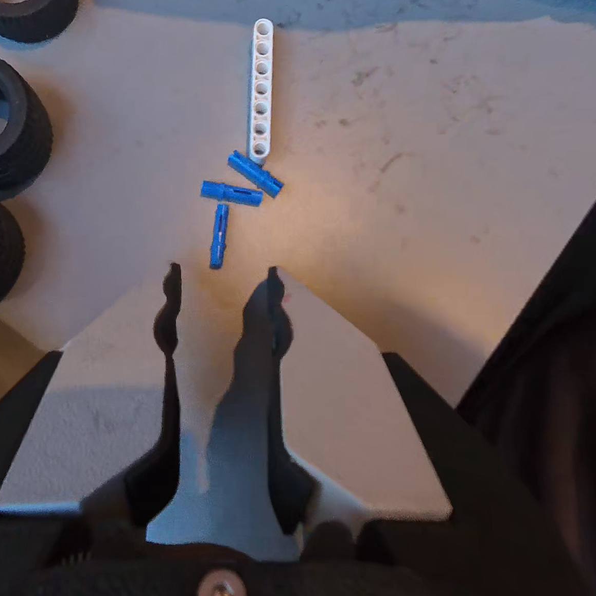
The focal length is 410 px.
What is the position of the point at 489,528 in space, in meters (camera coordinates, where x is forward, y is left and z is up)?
(0.066, -0.027, -0.034)

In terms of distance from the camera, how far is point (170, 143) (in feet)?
0.530

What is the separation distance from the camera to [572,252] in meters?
0.281

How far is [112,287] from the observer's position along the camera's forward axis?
152mm

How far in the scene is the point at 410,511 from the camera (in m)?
0.066

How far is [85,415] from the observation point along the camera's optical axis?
0.235 feet

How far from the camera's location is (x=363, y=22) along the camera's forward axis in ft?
0.594

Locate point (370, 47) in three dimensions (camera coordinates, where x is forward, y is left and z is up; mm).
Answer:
(181, -27, 102)

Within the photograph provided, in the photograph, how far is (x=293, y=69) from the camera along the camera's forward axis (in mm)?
174

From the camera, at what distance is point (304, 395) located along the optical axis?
8.4 cm

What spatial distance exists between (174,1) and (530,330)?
0.261 meters

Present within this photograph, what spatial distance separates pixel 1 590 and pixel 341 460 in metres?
0.052

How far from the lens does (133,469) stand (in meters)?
0.064

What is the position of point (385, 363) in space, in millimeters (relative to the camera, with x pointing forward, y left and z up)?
(95, -18, -15)

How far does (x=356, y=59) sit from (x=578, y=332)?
0.643 ft

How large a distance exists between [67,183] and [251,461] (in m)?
0.131
